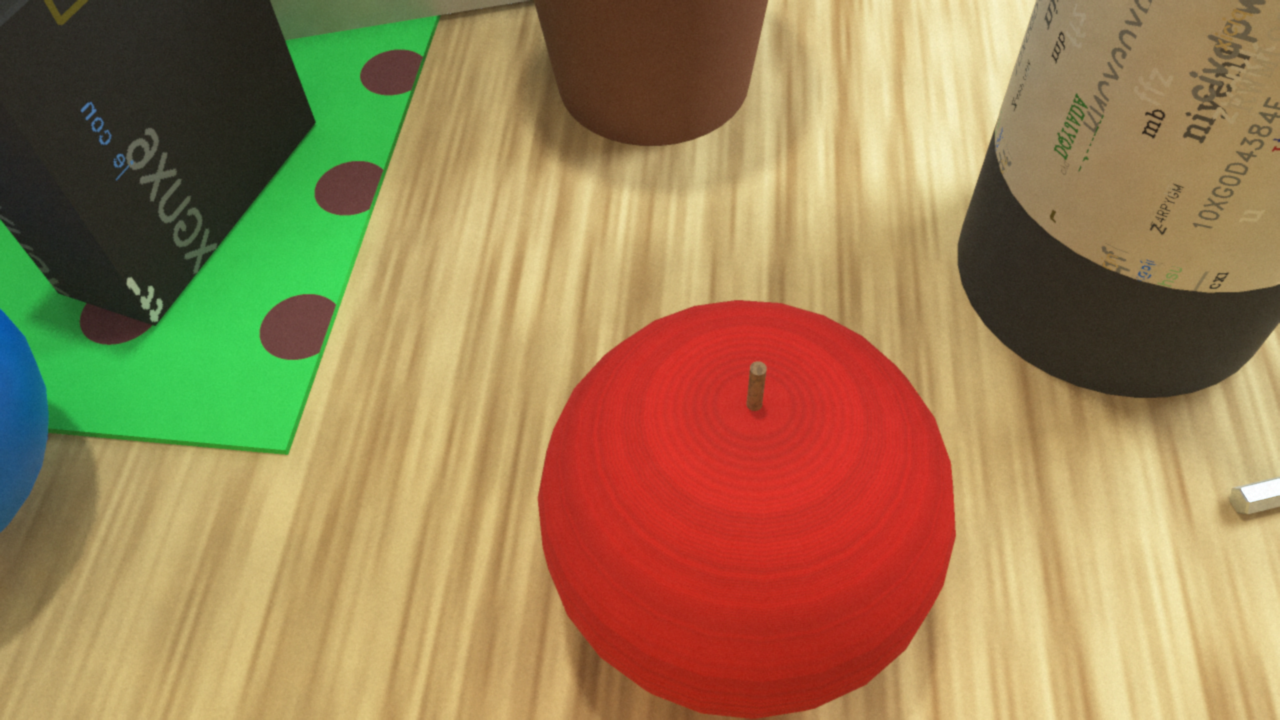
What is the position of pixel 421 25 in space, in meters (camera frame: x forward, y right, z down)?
(0.328, -0.067, -0.103)

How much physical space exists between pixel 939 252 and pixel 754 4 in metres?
0.079

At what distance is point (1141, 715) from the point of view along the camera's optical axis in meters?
0.207

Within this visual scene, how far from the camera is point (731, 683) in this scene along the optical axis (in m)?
0.169

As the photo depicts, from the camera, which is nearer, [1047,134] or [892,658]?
[892,658]

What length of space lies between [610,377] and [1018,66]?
0.377 feet

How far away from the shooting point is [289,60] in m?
0.284

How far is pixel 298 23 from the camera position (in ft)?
1.057

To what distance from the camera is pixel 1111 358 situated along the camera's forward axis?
0.781ft

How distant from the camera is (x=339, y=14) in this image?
0.323 metres

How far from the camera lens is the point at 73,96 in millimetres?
220

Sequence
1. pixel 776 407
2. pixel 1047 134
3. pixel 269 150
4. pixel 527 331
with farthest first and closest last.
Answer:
pixel 269 150 > pixel 527 331 > pixel 1047 134 > pixel 776 407

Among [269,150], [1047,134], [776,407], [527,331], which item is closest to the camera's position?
[776,407]

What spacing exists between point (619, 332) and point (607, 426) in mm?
90

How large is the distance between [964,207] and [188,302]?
0.664ft

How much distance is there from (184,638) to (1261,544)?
22.8 cm

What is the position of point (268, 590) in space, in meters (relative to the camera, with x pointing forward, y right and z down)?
(0.227, -0.079, 0.049)

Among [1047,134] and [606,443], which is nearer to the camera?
[606,443]

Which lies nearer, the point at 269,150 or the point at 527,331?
the point at 527,331

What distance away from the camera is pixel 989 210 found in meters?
0.244

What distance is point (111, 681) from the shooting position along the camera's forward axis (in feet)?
0.712

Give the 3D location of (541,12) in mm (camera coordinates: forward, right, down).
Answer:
(277, -26, -91)

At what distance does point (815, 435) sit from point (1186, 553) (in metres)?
0.111
